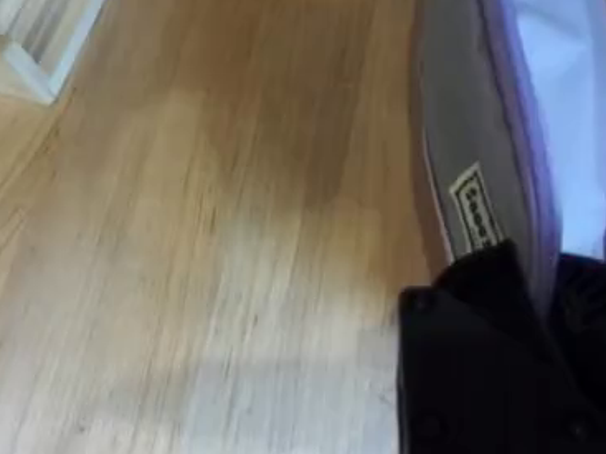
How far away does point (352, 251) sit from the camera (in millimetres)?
282

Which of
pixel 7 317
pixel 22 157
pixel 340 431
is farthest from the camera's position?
pixel 22 157

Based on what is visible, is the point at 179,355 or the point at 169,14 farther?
the point at 169,14

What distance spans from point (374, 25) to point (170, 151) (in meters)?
0.123

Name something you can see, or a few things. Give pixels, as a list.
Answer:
- small sewn label [478,212]

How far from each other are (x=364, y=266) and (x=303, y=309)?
0.112 feet

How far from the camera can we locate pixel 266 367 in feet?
0.885

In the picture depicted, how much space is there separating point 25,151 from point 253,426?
0.171m

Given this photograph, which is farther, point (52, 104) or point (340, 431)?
point (52, 104)

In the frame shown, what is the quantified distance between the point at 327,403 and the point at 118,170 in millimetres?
149

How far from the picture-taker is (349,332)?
27.1 centimetres

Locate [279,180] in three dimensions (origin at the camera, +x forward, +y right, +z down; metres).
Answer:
(0.296, -0.010, -0.022)

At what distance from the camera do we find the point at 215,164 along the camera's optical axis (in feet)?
0.986

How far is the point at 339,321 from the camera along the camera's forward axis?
273 millimetres

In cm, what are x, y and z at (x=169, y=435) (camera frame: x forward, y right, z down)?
(26.5, -5.6, 8.8)

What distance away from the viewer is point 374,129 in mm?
300

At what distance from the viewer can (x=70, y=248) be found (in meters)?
0.293

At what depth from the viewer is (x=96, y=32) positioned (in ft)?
1.074
